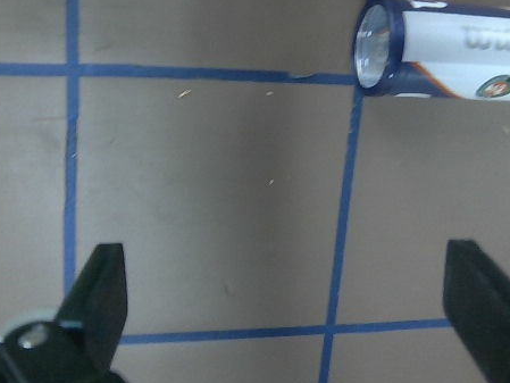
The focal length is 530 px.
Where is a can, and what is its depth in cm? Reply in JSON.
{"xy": [417, 49], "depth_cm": 38.3}
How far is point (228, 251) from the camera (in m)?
0.475
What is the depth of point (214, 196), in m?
0.461
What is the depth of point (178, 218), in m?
0.460
